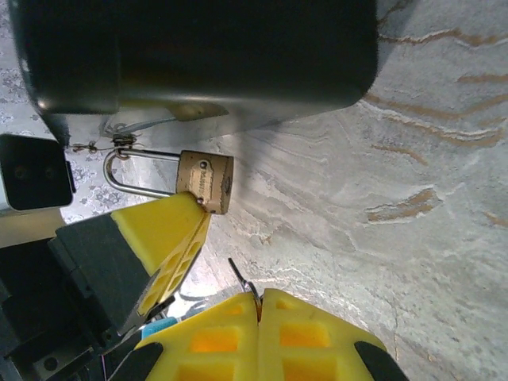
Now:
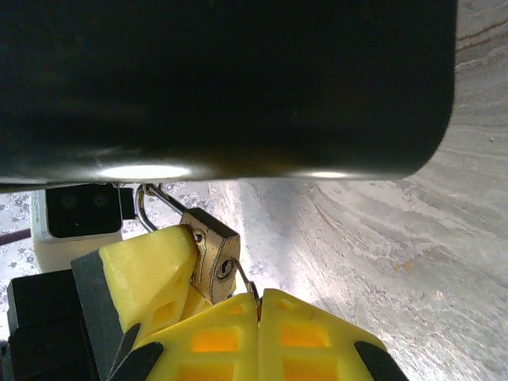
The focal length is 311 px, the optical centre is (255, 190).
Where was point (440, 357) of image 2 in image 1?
hidden
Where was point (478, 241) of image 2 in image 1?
[304, 217]
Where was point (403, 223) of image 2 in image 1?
[266, 206]
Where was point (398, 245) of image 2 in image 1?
[264, 224]
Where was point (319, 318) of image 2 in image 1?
on the gripper
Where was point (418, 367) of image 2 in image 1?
hidden
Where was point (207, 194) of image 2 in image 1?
hidden
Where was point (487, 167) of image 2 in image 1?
[308, 165]
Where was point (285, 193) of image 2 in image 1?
hidden
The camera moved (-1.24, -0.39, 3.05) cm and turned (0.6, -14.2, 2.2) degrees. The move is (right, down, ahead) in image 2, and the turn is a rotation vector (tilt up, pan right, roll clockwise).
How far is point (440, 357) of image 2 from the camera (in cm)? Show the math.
In image 1: hidden, so can't triangulate
Depth ≈ 10.8 cm
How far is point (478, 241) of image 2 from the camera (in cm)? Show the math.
In image 1: (304, 217)
Lens distortion: small
With the camera's turn undone = (304, 217) rotated by (-0.6, 14.2, -2.2) degrees = (389, 219)
Disparity in x = 389 - 478 = -89 px
Pixels from centre = 389 - 255 = 134 px
Depth = (focal length * move right - pixels from centre * move ahead) / disparity = (311 * (-1.24) - 134 * 3.05) / (-89) = (-385.64 - 408.7) / (-89) = -794.34 / (-89) = 8.9 cm
